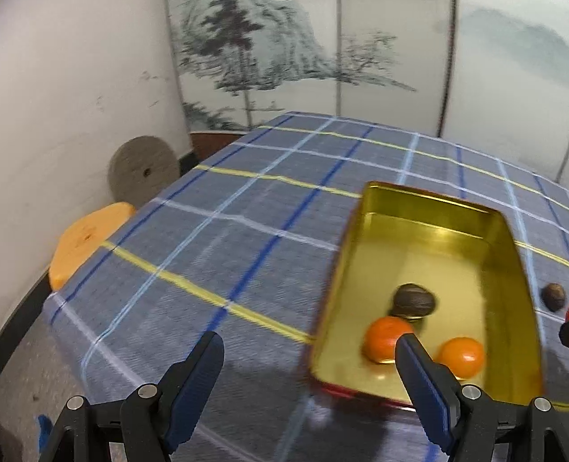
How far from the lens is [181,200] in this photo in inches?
15.83

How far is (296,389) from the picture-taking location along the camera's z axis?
0.593ft

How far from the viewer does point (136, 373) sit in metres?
0.195

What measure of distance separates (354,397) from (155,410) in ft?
0.384

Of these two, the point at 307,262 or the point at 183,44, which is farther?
the point at 183,44

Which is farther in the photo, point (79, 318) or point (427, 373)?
point (79, 318)

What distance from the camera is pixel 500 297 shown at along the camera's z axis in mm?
216

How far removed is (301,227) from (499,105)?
2.788ft

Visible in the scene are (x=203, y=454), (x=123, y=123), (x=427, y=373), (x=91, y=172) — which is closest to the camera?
(x=427, y=373)

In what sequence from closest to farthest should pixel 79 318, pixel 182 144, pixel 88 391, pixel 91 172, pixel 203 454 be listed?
1. pixel 203 454
2. pixel 88 391
3. pixel 79 318
4. pixel 91 172
5. pixel 182 144

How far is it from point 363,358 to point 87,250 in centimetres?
72.8

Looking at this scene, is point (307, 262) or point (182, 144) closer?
point (307, 262)

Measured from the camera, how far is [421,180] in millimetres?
398

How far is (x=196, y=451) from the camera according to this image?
14.4 centimetres

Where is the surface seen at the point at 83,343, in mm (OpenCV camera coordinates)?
(-220, 111, 217)

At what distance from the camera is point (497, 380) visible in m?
0.153

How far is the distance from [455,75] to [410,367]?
947mm

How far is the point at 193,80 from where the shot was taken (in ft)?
4.578

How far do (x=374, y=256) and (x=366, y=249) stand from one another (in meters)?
0.012

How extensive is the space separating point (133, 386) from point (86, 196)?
1.439 m

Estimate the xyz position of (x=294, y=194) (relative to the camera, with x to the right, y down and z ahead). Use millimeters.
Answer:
(14, -51, 380)

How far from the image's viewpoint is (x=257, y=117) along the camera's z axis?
137.7 cm

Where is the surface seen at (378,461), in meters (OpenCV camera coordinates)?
(0.062, 0.156, 0.129)
